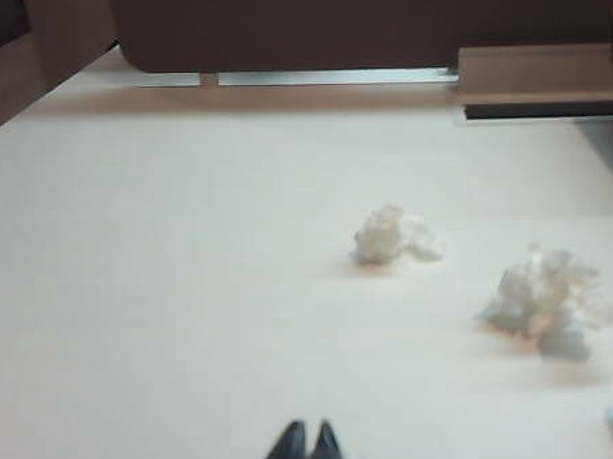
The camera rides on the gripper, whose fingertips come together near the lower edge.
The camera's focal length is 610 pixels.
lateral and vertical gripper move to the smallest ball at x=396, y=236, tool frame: right: 2.4 centimeters and down: 14.4 centimeters
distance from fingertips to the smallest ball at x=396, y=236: 32.2 centimeters
